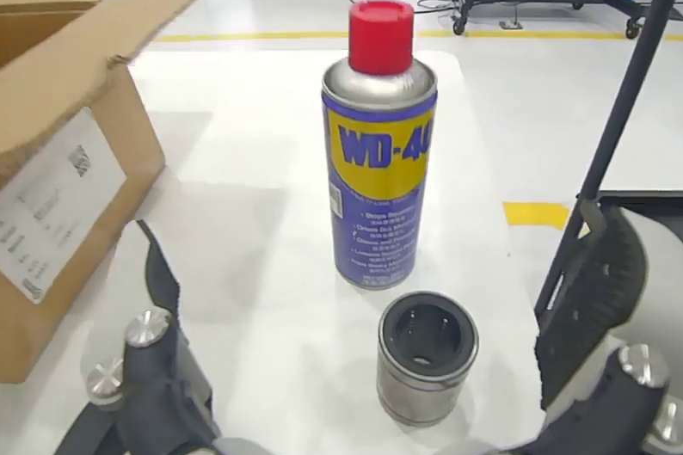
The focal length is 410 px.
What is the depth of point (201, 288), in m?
0.315
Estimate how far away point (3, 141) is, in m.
0.150
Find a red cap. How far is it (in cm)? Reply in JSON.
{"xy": [381, 39], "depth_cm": 19.8}
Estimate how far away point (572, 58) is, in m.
2.037
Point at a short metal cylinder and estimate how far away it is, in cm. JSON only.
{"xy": [427, 358], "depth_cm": 21.9}
